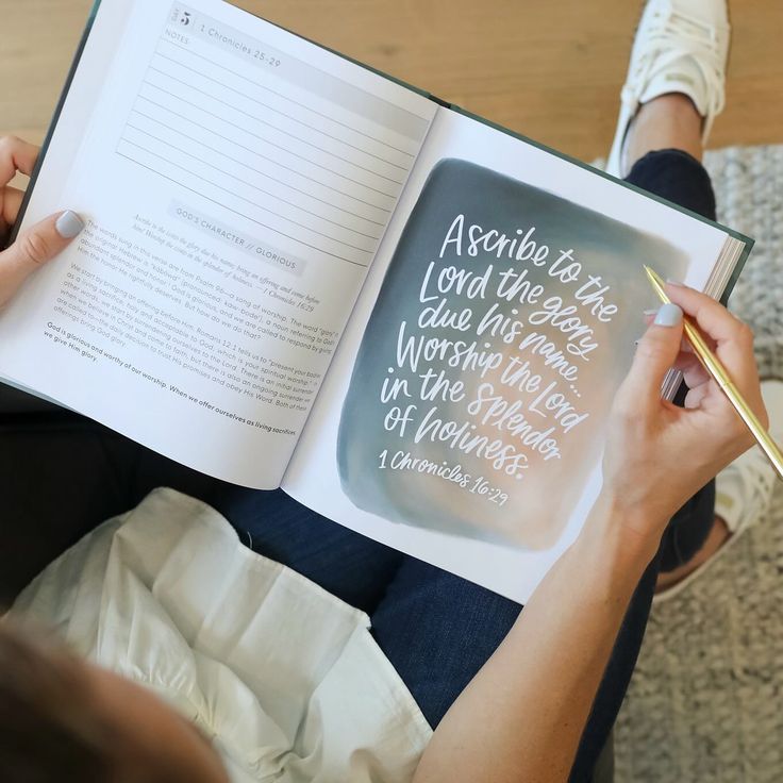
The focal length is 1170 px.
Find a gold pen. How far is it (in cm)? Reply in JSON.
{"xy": [723, 381], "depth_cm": 56.4}
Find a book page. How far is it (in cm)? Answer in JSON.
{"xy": [492, 357], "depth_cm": 61.6}
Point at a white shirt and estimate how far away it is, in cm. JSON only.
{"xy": [232, 646], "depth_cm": 64.1}
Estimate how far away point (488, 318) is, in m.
0.61
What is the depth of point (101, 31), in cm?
58.2
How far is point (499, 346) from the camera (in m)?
0.62
